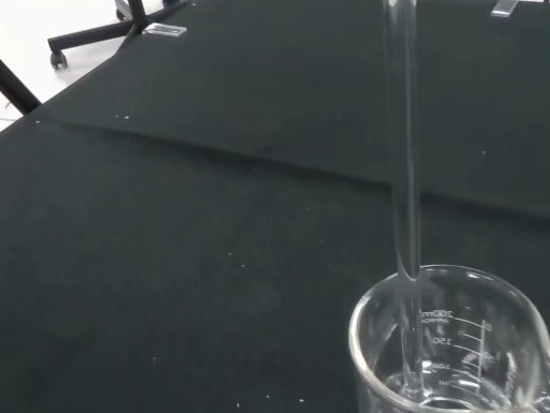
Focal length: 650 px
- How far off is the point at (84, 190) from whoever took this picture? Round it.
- 48 cm
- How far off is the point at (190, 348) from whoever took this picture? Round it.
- 35 cm
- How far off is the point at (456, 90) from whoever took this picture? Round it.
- 52 cm
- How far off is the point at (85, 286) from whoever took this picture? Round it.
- 40 cm
